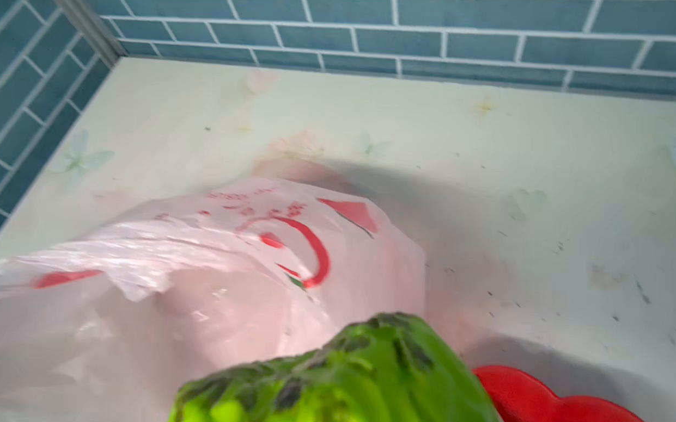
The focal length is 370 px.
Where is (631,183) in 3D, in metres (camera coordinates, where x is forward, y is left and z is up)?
(0.410, -0.315, 0.025)

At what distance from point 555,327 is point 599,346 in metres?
0.037

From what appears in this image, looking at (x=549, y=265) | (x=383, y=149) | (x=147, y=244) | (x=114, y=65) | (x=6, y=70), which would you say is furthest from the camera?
(x=114, y=65)

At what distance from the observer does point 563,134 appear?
0.461m

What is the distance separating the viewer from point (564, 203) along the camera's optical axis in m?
0.413

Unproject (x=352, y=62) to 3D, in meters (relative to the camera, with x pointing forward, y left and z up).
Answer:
(0.631, -0.023, 0.220)

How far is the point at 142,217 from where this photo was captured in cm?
22.2

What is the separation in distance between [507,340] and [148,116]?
644 millimetres

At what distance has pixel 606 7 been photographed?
1.442 feet

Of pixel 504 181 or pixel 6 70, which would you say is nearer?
pixel 504 181

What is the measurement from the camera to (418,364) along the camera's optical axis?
0.069m

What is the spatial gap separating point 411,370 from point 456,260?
355 millimetres

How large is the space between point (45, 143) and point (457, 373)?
79.5 cm

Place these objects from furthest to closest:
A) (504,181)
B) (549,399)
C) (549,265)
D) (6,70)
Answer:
1. (6,70)
2. (504,181)
3. (549,265)
4. (549,399)

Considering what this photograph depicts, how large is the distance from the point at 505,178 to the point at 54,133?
2.410ft

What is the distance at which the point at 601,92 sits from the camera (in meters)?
0.505

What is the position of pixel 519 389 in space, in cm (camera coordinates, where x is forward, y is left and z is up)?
(28.4, -14.6, -13.5)

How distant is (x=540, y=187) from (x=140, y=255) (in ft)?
1.354

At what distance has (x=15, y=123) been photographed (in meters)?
0.600

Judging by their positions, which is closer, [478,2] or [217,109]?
[478,2]

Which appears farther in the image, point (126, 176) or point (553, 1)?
point (126, 176)

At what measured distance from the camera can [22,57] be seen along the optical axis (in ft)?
1.962

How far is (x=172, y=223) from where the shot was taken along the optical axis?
0.213 meters
